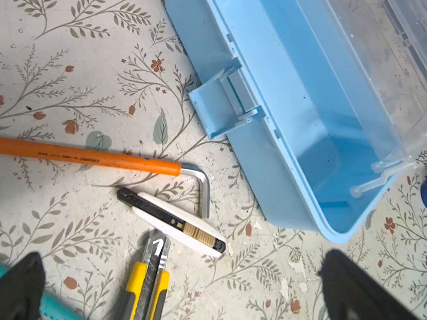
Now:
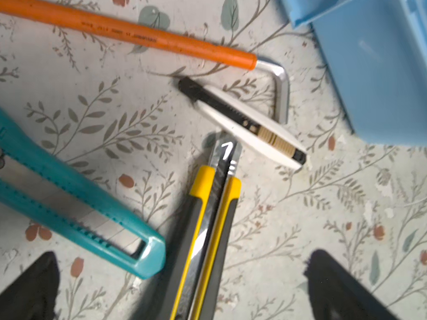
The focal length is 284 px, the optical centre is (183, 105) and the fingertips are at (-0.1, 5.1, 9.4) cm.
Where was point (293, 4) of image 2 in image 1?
[208, 122]
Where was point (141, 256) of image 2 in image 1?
out of view
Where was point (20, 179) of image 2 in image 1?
out of view
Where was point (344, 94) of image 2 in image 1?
[253, 189]
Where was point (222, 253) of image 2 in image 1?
out of view
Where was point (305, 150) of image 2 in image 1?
[225, 239]
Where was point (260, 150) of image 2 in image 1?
[186, 243]
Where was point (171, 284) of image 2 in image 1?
out of view
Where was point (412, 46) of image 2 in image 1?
[282, 160]
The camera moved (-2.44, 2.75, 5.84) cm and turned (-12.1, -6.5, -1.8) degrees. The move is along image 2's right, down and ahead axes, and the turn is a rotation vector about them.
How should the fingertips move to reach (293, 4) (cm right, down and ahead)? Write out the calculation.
Match in image 1: (208, 122)
Lens distortion: small, but non-square pixels can throw off triangulation
Depth ~ 20.1 cm
Right of the camera ~ 7.8 cm
Down from the camera ~ -6.7 cm
From the fingertips = (right, down, depth) - fingertips = (7.8, -6.7, 20.1) - (-0.1, 5.1, 9.4) = (7.9, -11.8, 10.7) cm
Would the fingertips close on that exact spot? no
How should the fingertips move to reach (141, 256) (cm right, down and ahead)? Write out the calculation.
Match in image 1: out of view, so can't triangulate
Depth ~ 15.7 cm
Right of the camera ~ -2.3 cm
Down from the camera ~ 7.8 cm
From the fingertips = (right, down, depth) - fingertips = (-2.3, 7.8, 15.7) - (-0.1, 5.1, 9.4) = (-2.2, 2.7, 6.3) cm
Would the fingertips close on that exact spot? no
